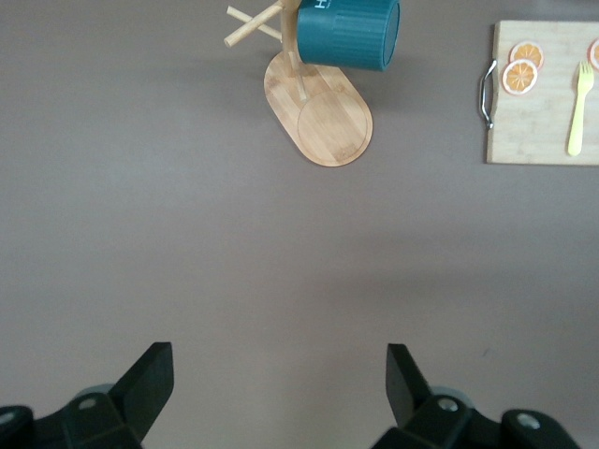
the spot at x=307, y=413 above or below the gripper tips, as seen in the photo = below
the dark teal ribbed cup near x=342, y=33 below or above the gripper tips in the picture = above
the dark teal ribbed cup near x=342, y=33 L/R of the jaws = right
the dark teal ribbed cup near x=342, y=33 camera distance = 38.8 centimetres
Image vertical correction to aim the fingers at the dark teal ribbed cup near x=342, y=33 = up
